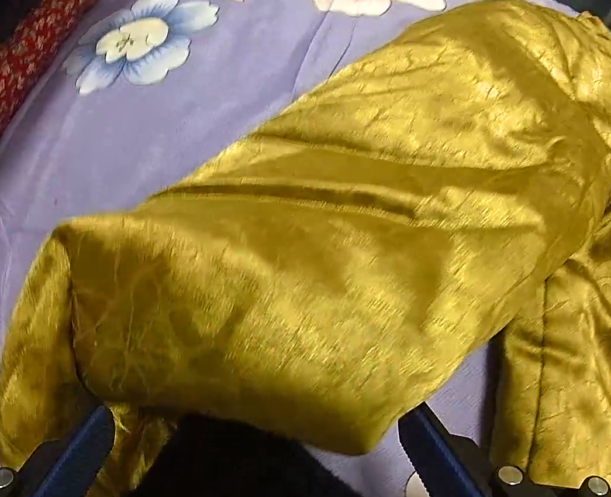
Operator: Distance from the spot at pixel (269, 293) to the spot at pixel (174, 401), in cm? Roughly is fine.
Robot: 5 centimeters.
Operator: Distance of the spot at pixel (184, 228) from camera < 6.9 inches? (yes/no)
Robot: Yes.
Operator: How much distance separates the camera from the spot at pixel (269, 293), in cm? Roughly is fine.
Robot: 10 centimeters.
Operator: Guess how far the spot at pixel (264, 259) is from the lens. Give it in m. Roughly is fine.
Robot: 0.11 meters.
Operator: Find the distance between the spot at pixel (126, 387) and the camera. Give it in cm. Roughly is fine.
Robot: 11 centimeters.
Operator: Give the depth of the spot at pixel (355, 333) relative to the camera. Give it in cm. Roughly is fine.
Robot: 10 centimeters.
